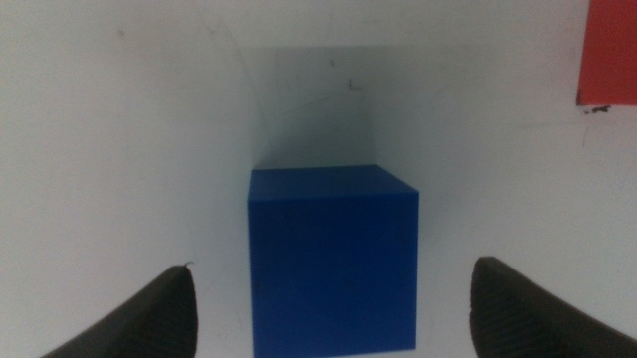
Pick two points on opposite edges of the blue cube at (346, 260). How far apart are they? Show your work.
True size ≈ 5.0 cm
Endpoints: (251, 264), (416, 258)
Size in pixels = sqrt((416 - 251)^2 + (264 - 258)^2) = 165 px
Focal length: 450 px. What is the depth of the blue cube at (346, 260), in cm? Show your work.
Depth = focal length * true size / size in pixels = 450 * 5.0 / 165 = 13.6 cm
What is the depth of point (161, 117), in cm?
16.2
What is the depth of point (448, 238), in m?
0.188
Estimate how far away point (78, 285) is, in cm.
17.1
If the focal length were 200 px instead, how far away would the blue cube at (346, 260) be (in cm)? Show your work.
Depth = focal length * true size / size in pixels = 200 * 5.0 / 165 = 6.1 cm
